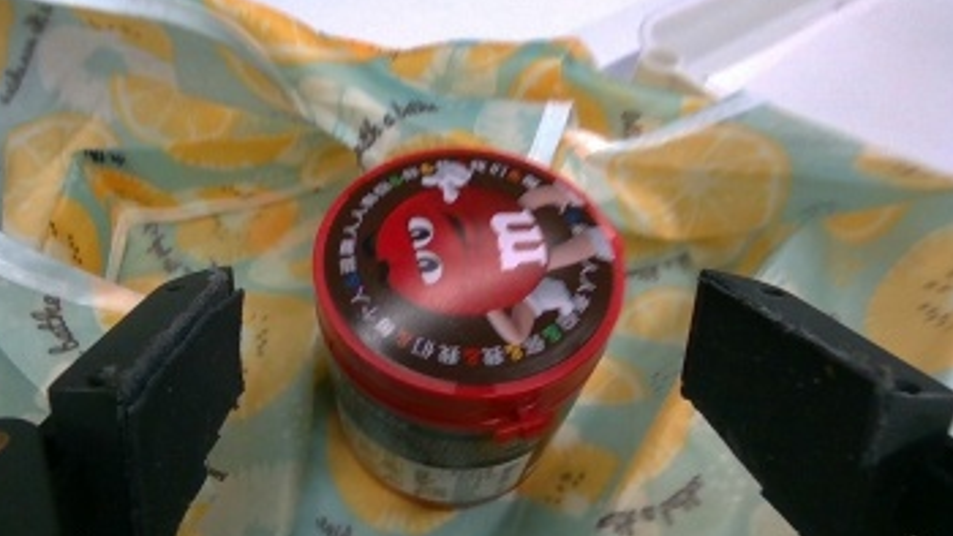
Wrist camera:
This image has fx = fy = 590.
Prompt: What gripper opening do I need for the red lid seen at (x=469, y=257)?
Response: Around 0.060 m.

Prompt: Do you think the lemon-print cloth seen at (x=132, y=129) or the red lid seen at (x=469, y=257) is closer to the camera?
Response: The red lid.

